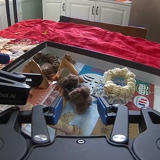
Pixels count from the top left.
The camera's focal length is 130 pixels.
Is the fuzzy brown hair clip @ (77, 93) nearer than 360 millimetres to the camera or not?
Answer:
Yes
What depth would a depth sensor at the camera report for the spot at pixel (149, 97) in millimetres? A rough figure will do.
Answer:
222
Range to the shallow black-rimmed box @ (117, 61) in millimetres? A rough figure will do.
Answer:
269
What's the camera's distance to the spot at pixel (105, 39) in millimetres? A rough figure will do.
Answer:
423
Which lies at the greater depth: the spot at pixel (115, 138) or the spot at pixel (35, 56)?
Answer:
spot at pixel (35, 56)
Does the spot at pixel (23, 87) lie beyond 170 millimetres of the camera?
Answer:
No
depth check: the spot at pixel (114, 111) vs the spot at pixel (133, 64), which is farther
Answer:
spot at pixel (133, 64)
